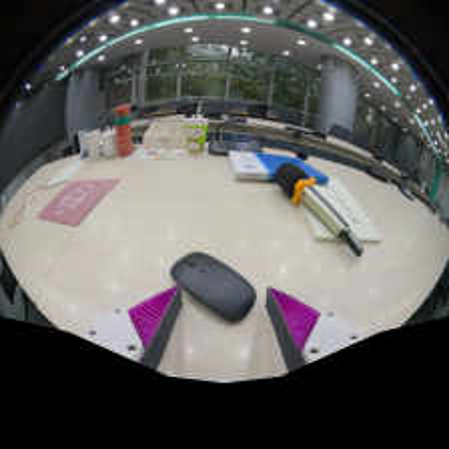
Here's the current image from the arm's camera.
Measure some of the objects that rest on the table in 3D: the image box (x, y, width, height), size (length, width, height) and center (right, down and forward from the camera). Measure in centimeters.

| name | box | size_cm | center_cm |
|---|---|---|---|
| black computer mouse | [170, 253, 87, 68] | [10.4, 5.1, 2.5] | [-1.4, 7.3, 20.0] |

